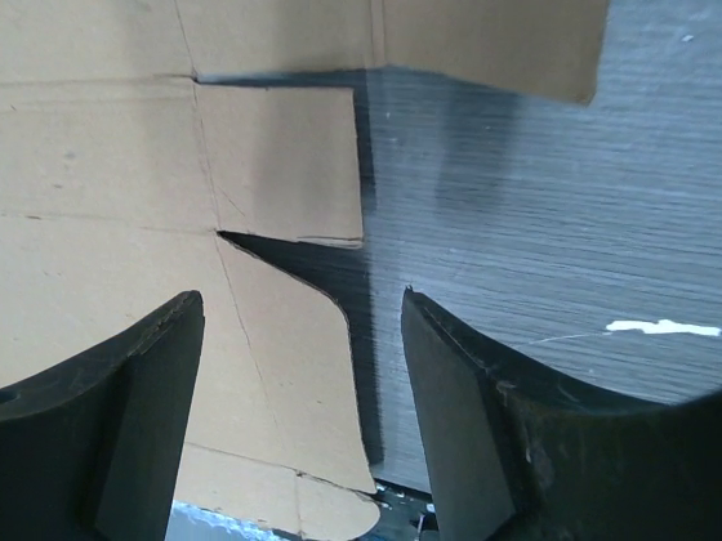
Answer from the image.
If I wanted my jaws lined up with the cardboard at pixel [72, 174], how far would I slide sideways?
9.7 cm left

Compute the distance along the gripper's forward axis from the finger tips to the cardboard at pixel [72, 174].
7.7 cm

